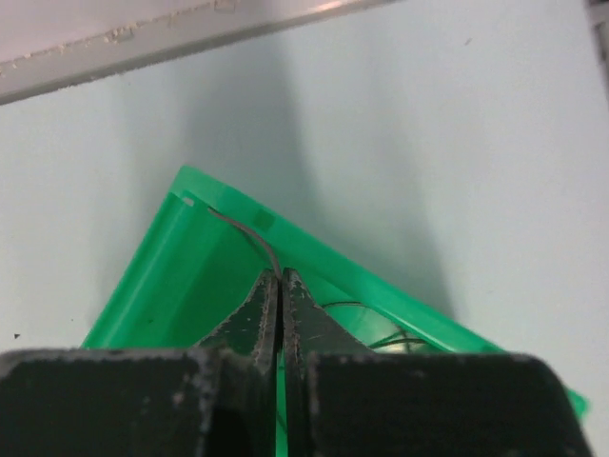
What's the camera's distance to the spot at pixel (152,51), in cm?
24.2 cm
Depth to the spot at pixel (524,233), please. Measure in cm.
22.1 cm
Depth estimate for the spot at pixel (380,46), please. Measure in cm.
23.1 cm
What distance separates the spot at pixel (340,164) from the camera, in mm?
227 mm
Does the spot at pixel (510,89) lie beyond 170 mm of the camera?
Yes
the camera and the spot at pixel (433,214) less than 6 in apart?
No
